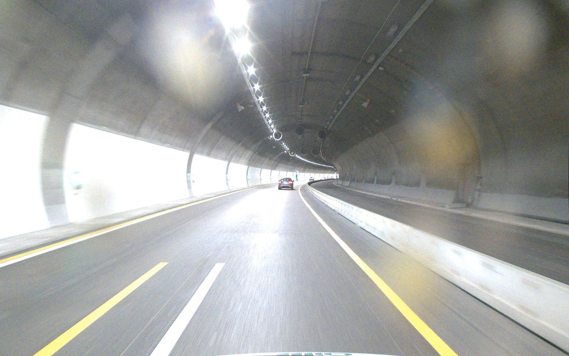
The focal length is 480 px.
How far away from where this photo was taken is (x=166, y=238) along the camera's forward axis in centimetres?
1172

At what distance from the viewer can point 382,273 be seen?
25.1 feet

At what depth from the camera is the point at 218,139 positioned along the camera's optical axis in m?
40.7

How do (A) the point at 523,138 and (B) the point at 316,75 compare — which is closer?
(A) the point at 523,138

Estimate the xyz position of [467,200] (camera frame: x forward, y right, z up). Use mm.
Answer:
(26329, 9817, -1348)

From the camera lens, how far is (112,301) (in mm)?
5798

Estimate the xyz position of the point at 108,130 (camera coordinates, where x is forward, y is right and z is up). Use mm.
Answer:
(17868, -6762, 1595)

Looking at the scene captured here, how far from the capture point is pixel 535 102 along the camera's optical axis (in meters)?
17.8

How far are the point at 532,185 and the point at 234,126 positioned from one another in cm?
2826

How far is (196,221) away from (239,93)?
17628 millimetres

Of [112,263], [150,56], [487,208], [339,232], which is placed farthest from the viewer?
[487,208]

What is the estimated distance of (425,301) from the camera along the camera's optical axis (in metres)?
5.95

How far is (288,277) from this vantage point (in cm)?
730

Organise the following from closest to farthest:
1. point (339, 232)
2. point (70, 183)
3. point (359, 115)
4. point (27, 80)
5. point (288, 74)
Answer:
point (27, 80) < point (339, 232) < point (70, 183) < point (288, 74) < point (359, 115)

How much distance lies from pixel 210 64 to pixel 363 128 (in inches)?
1041

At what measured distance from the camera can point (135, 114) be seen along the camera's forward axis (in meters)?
19.9

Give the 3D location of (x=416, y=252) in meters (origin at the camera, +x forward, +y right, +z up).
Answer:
(8.99, 2.40, -1.39)

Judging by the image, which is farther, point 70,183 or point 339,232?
point 70,183

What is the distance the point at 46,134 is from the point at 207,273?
866cm

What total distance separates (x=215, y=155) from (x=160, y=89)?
23.8m

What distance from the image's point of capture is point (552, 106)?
55.6ft

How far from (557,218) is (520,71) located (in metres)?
5.12
